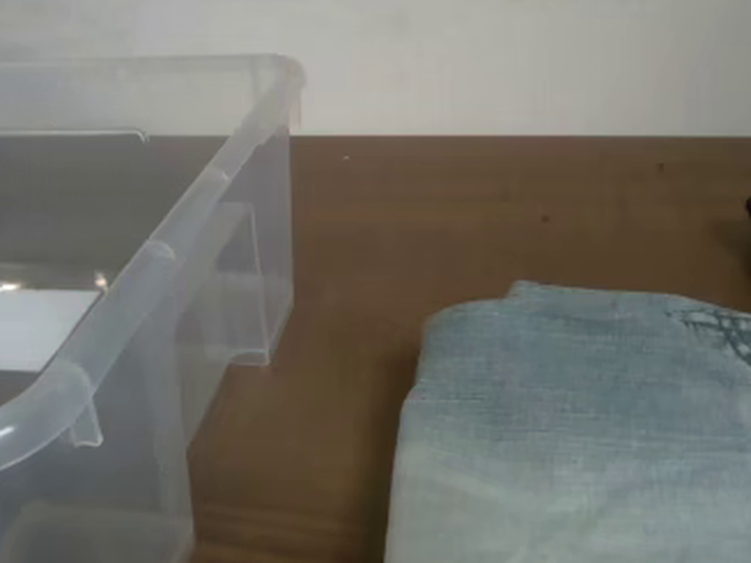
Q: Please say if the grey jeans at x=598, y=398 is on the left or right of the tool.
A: right
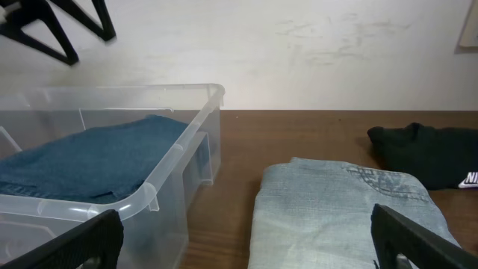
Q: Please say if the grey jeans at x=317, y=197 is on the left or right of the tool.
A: right
